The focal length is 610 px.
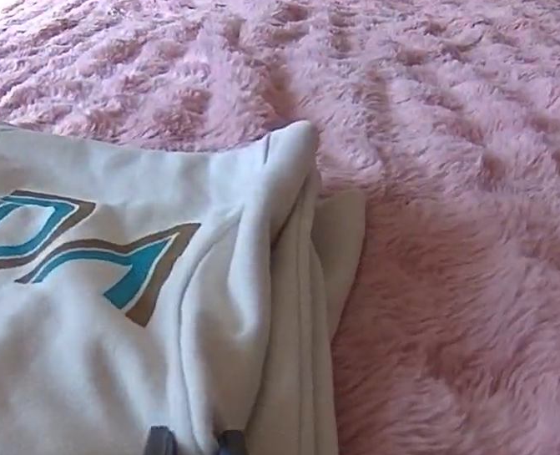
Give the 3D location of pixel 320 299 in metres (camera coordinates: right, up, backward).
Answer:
(0.014, -0.024, -0.214)

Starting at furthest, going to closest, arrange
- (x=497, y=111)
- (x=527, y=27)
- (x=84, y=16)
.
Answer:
1. (x=84, y=16)
2. (x=527, y=27)
3. (x=497, y=111)

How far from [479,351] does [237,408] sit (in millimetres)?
118

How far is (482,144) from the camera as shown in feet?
1.311

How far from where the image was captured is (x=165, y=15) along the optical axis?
3.321 ft

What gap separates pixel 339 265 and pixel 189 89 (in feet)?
0.942

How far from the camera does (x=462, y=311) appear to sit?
0.813ft

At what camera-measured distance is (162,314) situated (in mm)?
184

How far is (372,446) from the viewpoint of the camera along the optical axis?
191 mm

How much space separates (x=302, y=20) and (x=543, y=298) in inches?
26.17

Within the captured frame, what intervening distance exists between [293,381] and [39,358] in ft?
0.238

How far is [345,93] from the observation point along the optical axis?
19.26 inches

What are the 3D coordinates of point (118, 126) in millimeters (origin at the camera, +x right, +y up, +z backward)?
(-117, 76, -448)

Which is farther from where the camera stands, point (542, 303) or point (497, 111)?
point (497, 111)

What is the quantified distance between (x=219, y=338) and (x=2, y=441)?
0.064m

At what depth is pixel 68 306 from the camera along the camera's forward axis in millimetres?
188

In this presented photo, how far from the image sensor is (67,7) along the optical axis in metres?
1.102

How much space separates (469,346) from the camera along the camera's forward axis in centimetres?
22.9

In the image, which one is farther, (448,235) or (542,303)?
(448,235)

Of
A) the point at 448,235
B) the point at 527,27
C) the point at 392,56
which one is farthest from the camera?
the point at 527,27

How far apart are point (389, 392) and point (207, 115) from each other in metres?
0.292

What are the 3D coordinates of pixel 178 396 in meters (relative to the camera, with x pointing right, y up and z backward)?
(-0.025, -0.041, -0.148)

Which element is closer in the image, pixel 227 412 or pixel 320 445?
pixel 227 412
